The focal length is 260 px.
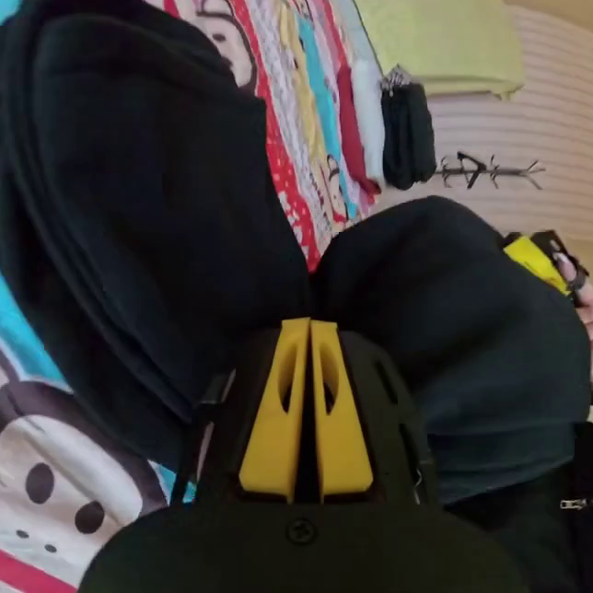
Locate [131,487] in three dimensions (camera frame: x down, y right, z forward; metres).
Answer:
(0.119, -0.111, 0.119)

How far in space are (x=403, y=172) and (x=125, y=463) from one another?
30.47 inches

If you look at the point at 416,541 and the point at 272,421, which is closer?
the point at 416,541

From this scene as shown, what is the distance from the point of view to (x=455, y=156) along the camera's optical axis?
1747 mm

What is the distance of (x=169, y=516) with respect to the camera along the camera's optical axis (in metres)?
0.04

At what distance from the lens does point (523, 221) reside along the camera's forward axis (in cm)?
171.4

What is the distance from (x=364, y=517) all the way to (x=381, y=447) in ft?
0.08

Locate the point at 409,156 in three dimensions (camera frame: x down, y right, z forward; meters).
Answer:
(-0.374, 0.287, 0.596)

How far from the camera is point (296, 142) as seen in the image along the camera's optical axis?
37.6 centimetres

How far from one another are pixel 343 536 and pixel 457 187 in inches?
95.15

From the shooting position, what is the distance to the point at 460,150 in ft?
5.60

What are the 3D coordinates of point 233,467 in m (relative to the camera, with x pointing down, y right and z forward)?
(0.045, -0.018, 0.059)

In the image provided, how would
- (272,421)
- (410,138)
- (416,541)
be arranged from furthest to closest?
(410,138)
(272,421)
(416,541)

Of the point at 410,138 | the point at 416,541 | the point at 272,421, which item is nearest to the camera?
the point at 416,541

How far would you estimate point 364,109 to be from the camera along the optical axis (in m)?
0.58

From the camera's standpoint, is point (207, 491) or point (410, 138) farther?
point (410, 138)

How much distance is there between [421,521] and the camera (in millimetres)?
39

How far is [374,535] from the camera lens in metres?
0.04

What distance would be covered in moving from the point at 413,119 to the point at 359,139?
15.5 centimetres

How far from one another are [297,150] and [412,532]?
0.44m

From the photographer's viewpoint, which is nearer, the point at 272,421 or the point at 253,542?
the point at 253,542

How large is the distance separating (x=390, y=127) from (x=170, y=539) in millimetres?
795

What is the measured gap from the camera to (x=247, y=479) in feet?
0.19
